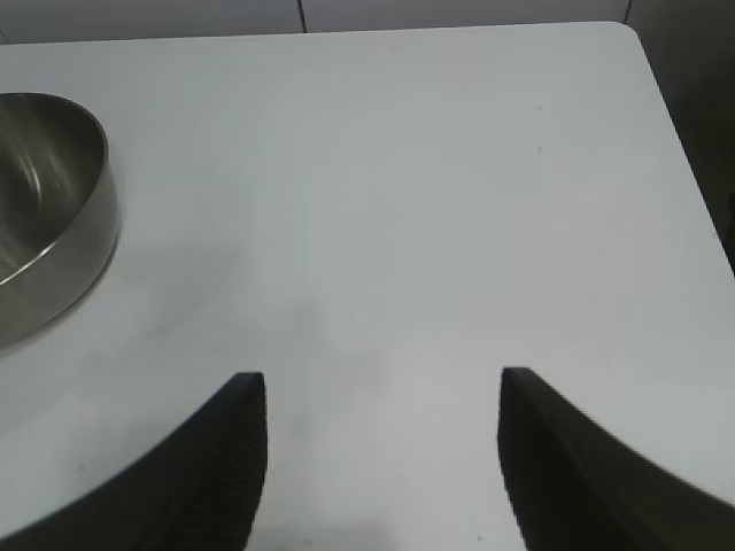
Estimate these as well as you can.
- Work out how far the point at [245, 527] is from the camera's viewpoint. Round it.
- about 10 centimetres
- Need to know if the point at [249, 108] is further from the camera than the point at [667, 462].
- yes
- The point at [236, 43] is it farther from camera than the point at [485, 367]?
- yes
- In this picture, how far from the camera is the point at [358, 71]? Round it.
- about 57 centimetres
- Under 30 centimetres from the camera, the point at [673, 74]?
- no
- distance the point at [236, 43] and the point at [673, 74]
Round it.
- about 47 centimetres
